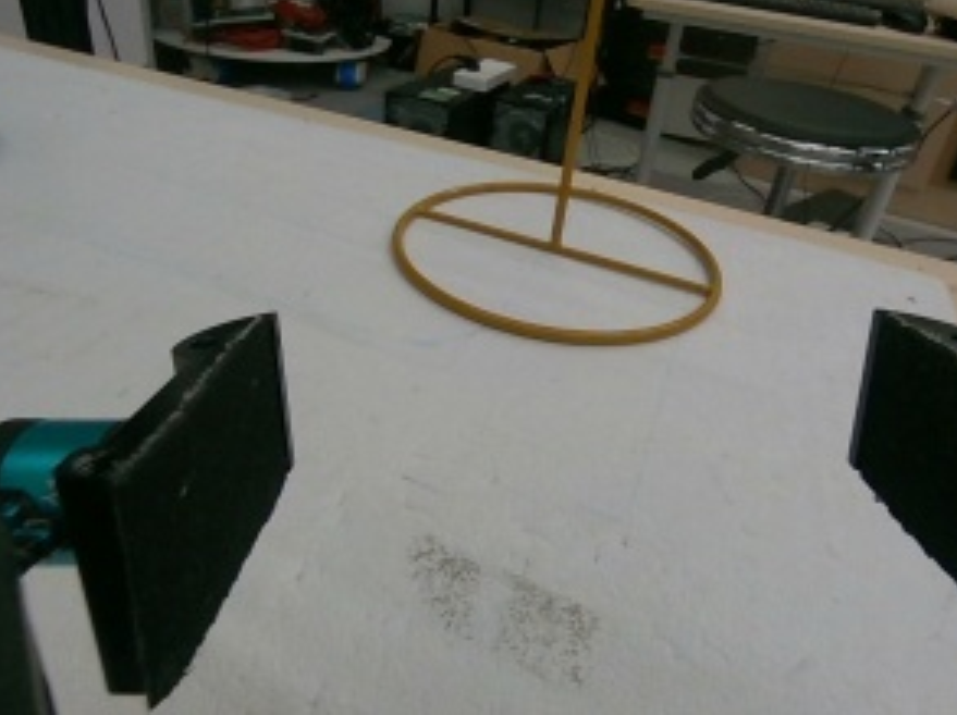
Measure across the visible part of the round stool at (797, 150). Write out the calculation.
True size ≈ 27.1 cm
Endpoints: (695, 125), (895, 175)
Apparent size = √((895 − 695)² + (175 − 125)²) = 206 px
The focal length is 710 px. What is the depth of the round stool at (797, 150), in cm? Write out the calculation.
Distance = focal length × true size / apparent size = 710 × 27.1 / 206 = 93.4 cm
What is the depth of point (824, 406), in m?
0.265
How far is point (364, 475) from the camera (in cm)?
21.0
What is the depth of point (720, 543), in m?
0.203
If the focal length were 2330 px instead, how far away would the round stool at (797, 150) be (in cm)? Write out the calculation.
Distance = focal length × true size / apparent size = 2330 × 27.1 / 206 = 306.5 cm
